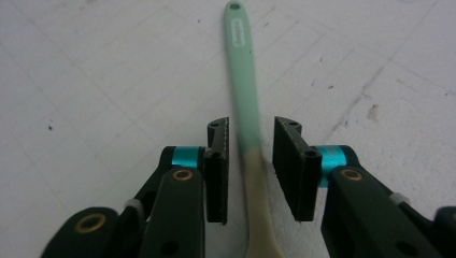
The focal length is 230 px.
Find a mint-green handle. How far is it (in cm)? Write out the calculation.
Location: (238, 39)
Endpoints: (231, 78), (253, 75)
Size in pixels = √((253 − 231)² + (78 − 75)²) = 22 px
Real size ≈ 1.3 cm
Distance = focal length × real size ÷ size in pixels = 230 × 1.3 ÷ 22 = 13.6 cm
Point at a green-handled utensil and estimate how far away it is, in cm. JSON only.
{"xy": [264, 246], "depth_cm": 9.2}
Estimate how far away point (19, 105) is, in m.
0.128
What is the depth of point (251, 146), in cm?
11.0
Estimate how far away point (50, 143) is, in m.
0.117
